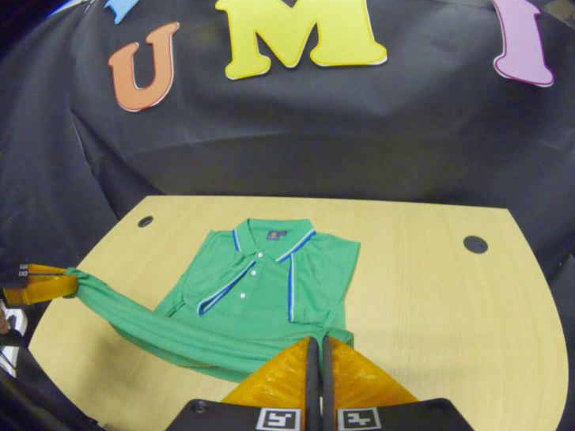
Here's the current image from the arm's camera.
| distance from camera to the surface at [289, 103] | 19.7 inches |
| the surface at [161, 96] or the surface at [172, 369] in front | the surface at [172, 369] |
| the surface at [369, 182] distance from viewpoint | 22.2 inches |
